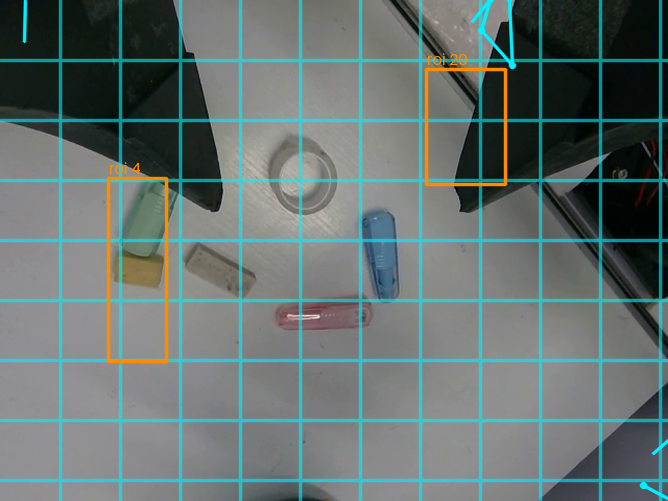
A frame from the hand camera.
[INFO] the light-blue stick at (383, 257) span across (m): 0.026
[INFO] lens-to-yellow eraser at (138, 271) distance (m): 0.306
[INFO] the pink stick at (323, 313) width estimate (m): 0.025
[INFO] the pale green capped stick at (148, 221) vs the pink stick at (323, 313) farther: pink stick
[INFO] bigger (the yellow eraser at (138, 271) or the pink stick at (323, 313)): pink stick
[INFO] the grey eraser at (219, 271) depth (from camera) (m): 0.325
